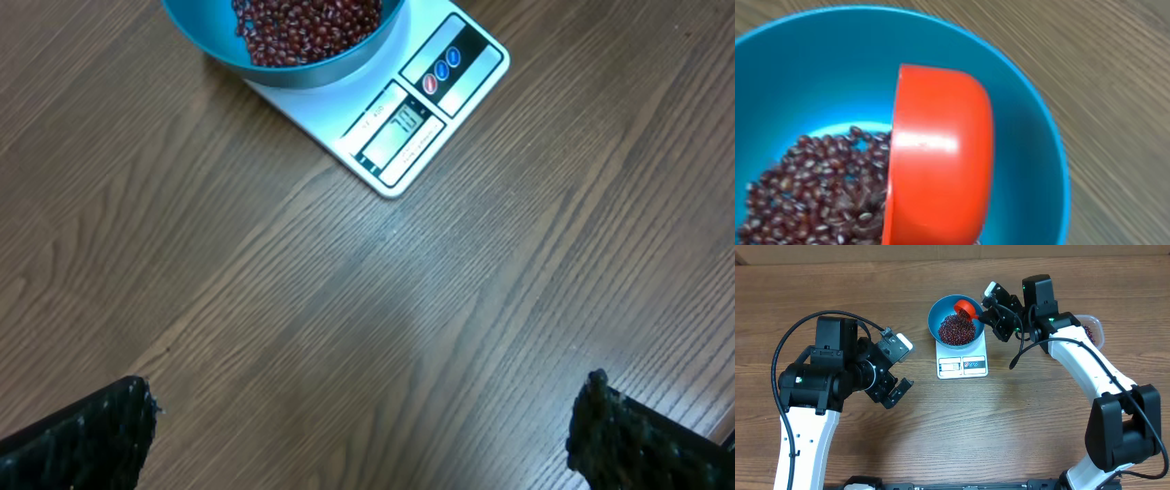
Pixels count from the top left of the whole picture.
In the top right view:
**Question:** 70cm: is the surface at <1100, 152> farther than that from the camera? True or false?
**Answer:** false

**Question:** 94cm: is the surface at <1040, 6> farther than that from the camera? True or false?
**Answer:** false

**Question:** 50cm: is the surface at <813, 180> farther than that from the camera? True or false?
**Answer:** false

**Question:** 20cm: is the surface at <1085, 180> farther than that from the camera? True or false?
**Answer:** true

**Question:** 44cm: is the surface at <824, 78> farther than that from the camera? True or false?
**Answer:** false

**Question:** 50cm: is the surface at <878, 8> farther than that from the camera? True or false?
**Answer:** false

